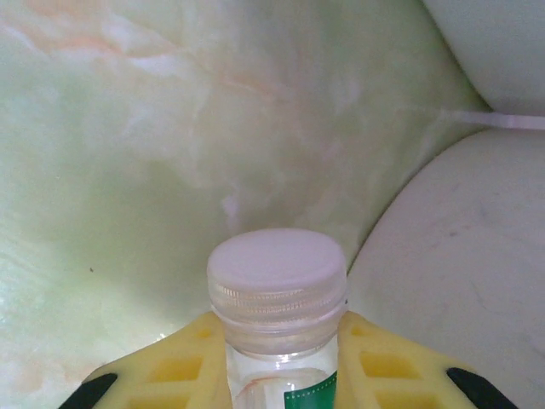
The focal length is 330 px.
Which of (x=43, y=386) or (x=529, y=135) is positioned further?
(x=529, y=135)

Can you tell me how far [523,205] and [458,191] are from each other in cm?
2.4

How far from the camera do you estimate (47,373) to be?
3.81 inches

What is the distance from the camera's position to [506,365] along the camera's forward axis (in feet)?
0.317

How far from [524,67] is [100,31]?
0.145 m

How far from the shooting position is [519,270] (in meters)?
0.104

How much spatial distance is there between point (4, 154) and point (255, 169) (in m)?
0.067

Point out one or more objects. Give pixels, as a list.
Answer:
- clear plastic bottle (278, 290)

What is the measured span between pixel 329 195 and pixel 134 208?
74 millimetres

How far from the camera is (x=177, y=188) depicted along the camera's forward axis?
100mm

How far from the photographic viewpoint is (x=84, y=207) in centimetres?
8.8

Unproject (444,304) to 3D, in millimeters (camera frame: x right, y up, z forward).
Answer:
(60, -35, 116)

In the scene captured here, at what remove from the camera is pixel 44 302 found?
9.0 centimetres

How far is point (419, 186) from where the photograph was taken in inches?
5.97

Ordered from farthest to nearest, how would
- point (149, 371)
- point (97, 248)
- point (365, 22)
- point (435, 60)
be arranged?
point (435, 60), point (365, 22), point (97, 248), point (149, 371)

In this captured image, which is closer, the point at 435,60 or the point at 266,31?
the point at 266,31

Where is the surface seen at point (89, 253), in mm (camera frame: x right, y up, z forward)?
(-52, -14, 92)

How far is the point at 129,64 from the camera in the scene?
0.083m
